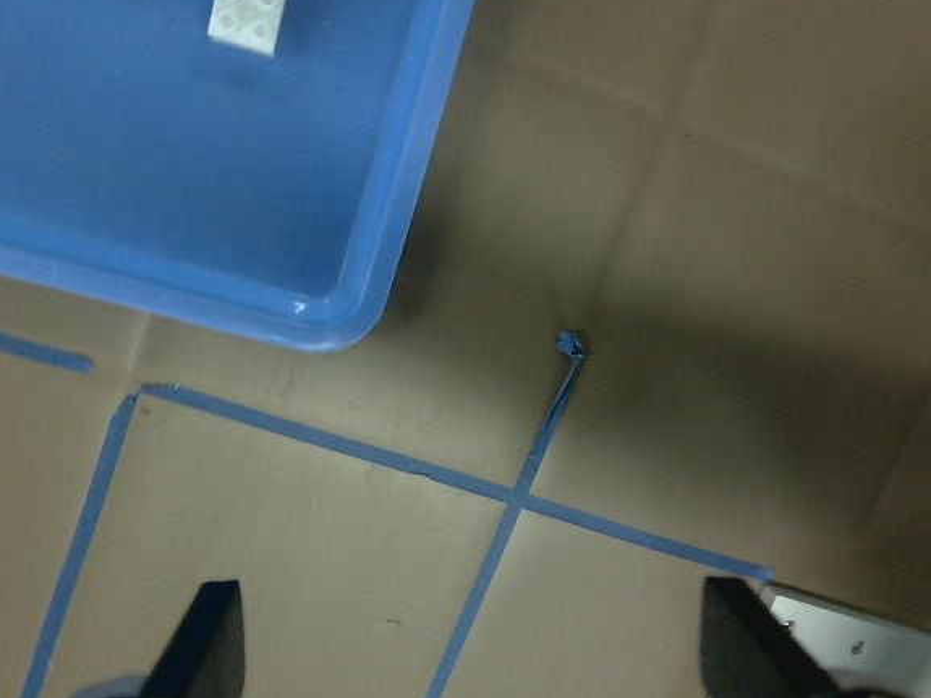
> Left of the end effector or right of it, where's the white block at pixel (248, 4)?
left
> Along the direction of approach, how far does the white block at pixel (248, 4) lie ahead of the tips (centimetres)? Round it.
roughly 23 centimetres
> Estimate the vertical offset, in the end effector's frame, from the end-effector axis to the white block at pixel (248, 4). Report lengths in centimetres. Round it.
up 19 centimetres
